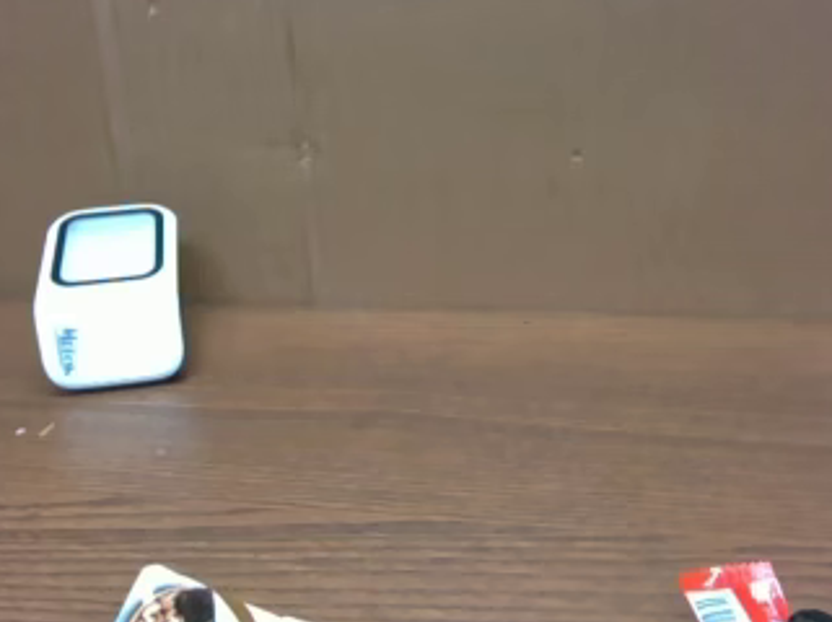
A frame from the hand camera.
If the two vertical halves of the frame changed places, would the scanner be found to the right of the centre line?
Yes.
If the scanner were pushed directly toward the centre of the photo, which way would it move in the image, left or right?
Right.
